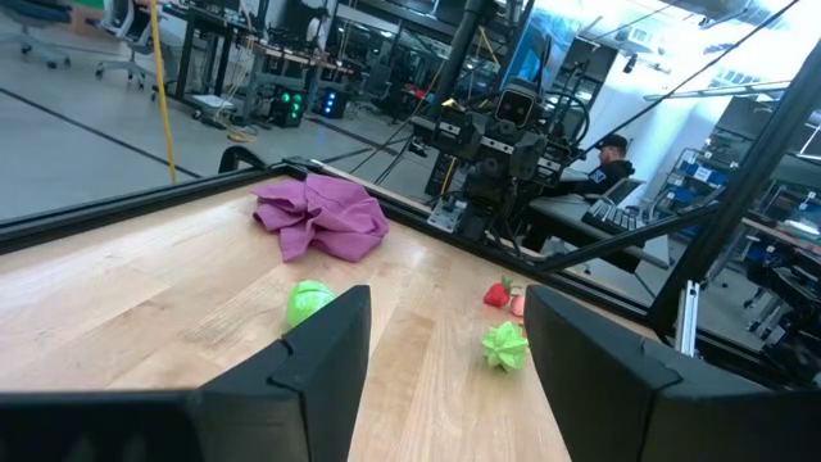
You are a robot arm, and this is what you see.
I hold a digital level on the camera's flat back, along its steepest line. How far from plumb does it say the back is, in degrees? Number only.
19
